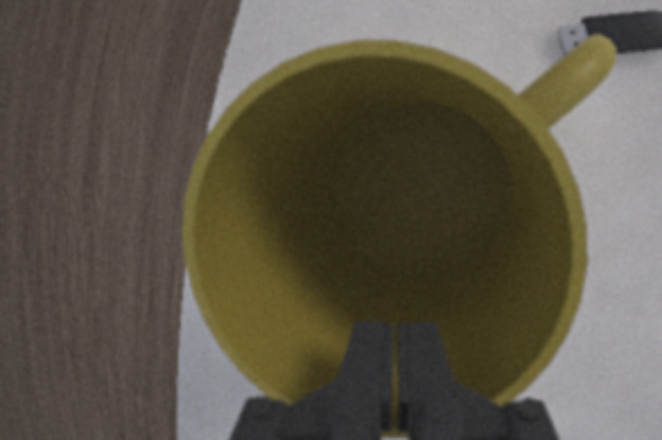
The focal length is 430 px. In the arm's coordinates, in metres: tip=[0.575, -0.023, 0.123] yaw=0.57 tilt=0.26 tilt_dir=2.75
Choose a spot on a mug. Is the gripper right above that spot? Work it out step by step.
Mug: pixel (392, 215)
Where the gripper would land: (430, 239)
Error right in the image ≈ -0.017 m
Error up in the image ≈ 0.010 m
Image right, in the arm's axes = (cos(yaw), sin(yaw)) = (cos(0.57), sin(0.57)) = (0.842, 0.540)
Image up, in the arm's axes = (-sin(yaw), cos(yaw)) = (-0.540, 0.842)
Move = error right × image right + error up × image up = -0.017 × (0.842, 0.540) + 0.010 × (-0.540, 0.842) = (-0.020, -0.001) m
Target = tip + move = (0.575, -0.023) + (-0.020, -0.001) = (0.555, -0.024) m
Distance to move = √((-0.020)² + (-0.001)²) = 0.02002 m
Lined up (within 0.02 m)? 0.02002 ≥ 0.02, so no
